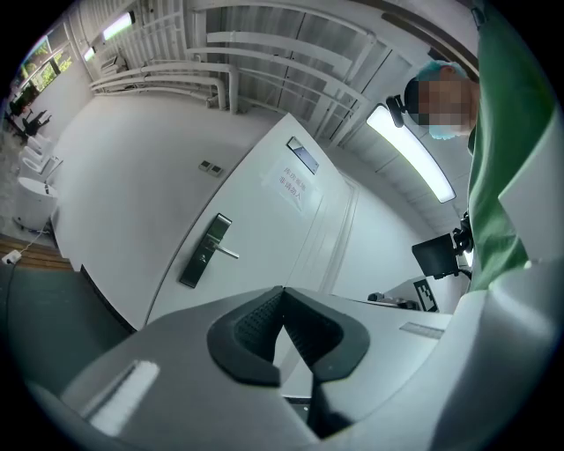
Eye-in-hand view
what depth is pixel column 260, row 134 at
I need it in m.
Close to 1.142 metres.
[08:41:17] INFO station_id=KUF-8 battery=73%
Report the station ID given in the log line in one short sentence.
The station ID is KUF-8.
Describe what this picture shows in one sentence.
A fisheye view from a gripper shows a white room with a closed white door, pipes and bright lights overhead, and a person in a light blue hair cap with a blurred face at the upper right.
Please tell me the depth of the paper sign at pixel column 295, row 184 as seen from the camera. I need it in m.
I'd say 0.787 metres.
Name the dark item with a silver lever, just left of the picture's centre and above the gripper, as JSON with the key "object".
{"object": "door handle"}
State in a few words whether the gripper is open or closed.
Closed, tips together
